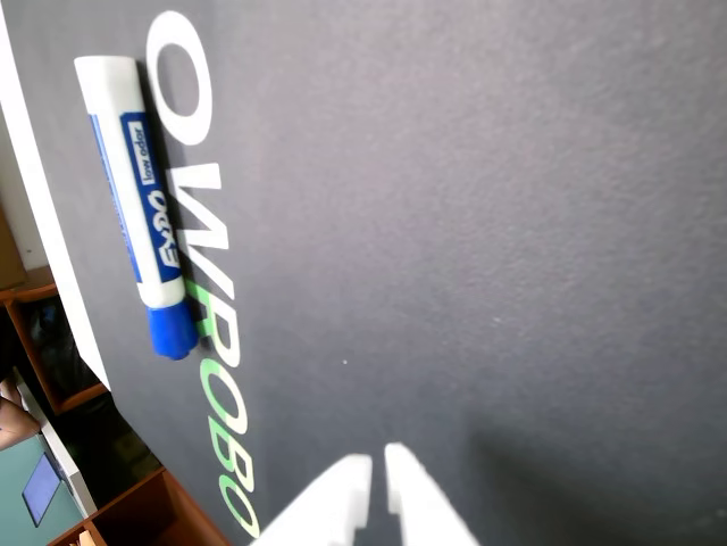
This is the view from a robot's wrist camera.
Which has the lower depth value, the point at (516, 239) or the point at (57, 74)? the point at (516, 239)
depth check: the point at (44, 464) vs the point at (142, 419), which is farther the point at (44, 464)
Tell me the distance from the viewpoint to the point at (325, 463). 14.5 centimeters
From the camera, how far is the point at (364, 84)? 8.2 centimeters
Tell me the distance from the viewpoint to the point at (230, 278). 14.6 centimeters
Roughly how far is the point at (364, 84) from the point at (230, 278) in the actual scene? 9.0 centimeters
